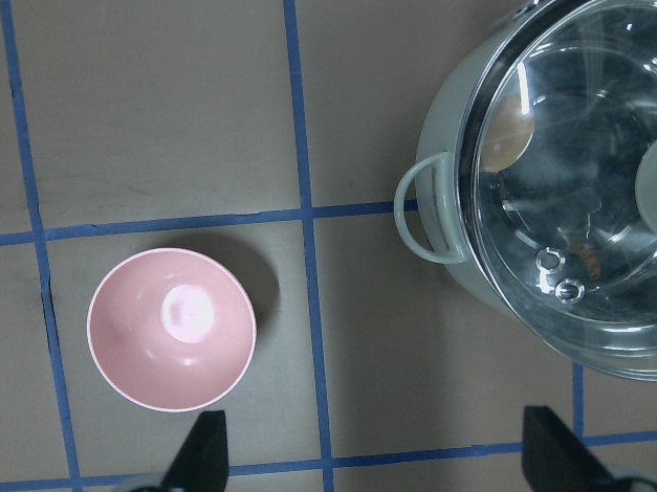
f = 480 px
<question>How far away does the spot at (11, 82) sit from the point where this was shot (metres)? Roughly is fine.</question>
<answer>About 0.42 m</answer>
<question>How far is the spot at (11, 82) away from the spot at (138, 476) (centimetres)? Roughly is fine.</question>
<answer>About 37 cm</answer>
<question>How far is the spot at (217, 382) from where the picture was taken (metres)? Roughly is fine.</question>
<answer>About 0.41 m</answer>
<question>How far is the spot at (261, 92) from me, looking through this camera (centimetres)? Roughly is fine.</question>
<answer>About 42 cm</answer>
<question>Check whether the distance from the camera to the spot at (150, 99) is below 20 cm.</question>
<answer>No</answer>
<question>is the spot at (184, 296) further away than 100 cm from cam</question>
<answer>No</answer>
